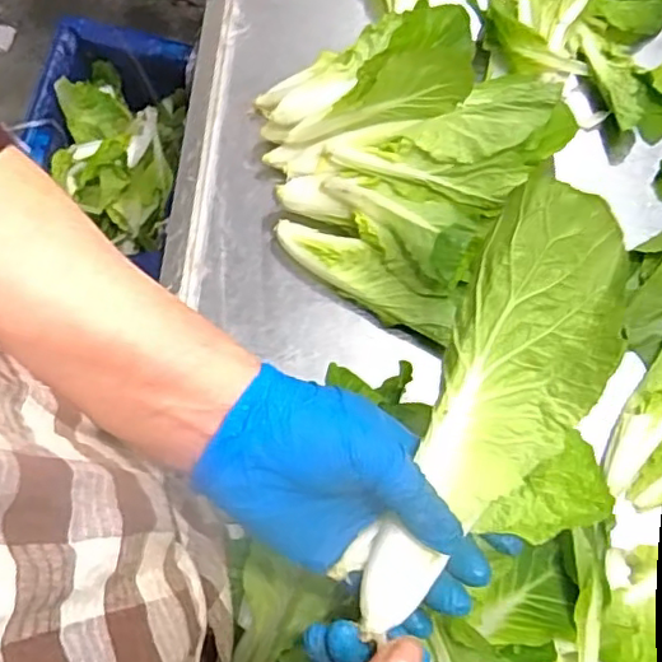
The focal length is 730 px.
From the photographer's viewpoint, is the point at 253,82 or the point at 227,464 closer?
the point at 227,464

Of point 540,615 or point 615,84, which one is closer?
point 540,615

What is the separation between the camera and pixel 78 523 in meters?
0.25

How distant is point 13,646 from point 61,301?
13.9 centimetres

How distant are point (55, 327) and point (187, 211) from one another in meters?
0.32

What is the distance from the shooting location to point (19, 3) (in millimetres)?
1884

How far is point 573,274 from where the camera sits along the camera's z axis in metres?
0.36

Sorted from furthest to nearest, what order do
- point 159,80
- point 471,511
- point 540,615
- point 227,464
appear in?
1. point 159,80
2. point 540,615
3. point 471,511
4. point 227,464

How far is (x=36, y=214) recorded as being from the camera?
30.3cm

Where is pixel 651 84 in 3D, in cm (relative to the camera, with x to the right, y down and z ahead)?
(27.8, -21.4, 63.4)

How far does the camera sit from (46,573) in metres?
0.22

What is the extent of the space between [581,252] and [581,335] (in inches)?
1.61

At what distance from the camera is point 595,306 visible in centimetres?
36.1

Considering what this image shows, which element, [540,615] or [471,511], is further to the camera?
[540,615]

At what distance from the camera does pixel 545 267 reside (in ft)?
1.18

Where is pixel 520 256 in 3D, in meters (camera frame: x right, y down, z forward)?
(0.092, -0.036, 0.356)

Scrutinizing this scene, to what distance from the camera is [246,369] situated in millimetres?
323

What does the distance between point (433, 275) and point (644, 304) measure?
0.555ft

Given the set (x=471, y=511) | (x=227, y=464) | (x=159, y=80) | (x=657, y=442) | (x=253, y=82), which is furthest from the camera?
(x=159, y=80)

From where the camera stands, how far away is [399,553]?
0.34m

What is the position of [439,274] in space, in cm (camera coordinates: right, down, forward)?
(8.0, -4.2, 53.6)

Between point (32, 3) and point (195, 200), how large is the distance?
1.61 metres

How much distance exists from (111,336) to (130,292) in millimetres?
22
